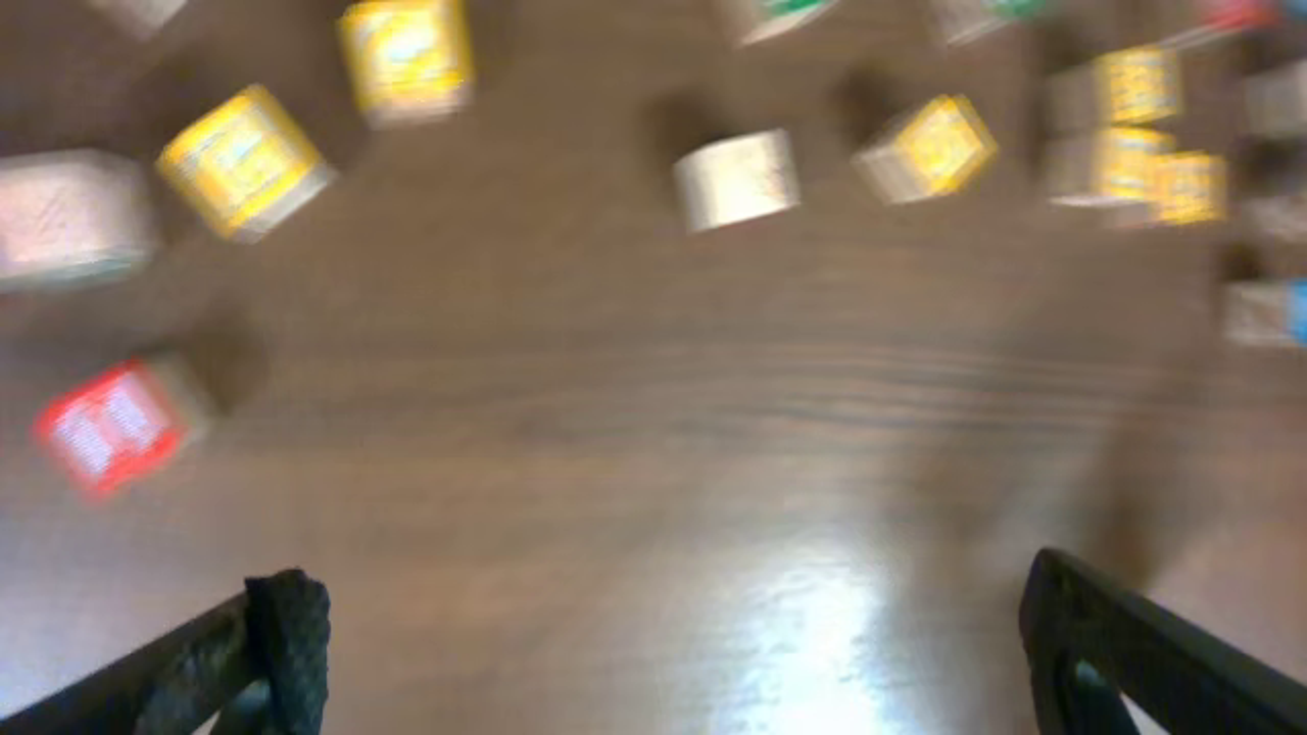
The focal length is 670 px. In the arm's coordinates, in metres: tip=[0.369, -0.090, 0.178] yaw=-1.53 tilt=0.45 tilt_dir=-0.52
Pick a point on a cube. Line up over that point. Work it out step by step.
Cube: at (738, 182)
Going straight down, the gripper lands at: (537, 415)
Gap right in the picture ≈ 0.075 m
Gap up in the picture ≈ 0.094 m
Picture right, in the arm's axes = (cos(yaw), sin(yaw)) = (cos(-1.53), sin(-1.53)) = (0.041, -0.999)
Picture up, in the arm's axes = (-sin(yaw), cos(yaw)) = (0.999, 0.041)
Move = gap right * picture right + gap up * picture up = 0.075 * (0.041, -0.999) + 0.094 * (0.999, 0.041) = (0.097, -0.071) m
Target = tip + move = (0.369, -0.090) + (0.097, -0.071) = (0.466, -0.161) m
Length of the move = sqrt(0.097^2 + (-0.071)^2) = 0.120 m
Already lined up (within 0.02 m)? 0.120 >= 0.02, so no
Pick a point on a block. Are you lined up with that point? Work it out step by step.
Block: at (401, 33)
Going straight down, the gripper lands at: (537, 415)
Gap right in the picture ≈ -0.047 m
Gap up in the picture ≈ 0.136 m
Picture right, in the arm's axes = (cos(yaw), sin(yaw)) = (cos(-1.53), sin(-1.53)) = (0.041, -0.999)
Picture up, in the arm's axes = (-sin(yaw), cos(yaw)) = (0.999, 0.041)
Move = gap right * picture right + gap up * picture up = -0.047 * (0.041, -0.999) + 0.136 * (0.999, 0.041) = (0.134, 0.053) m
Target = tip + move = (0.369, -0.090) + (0.134, 0.053) = (0.503, -0.037) m
Length of the move = sqrt(0.134^2 + 0.053^2) = 0.144 m
Lined up (within 0.02 m)? 0.144 >= 0.02, so no
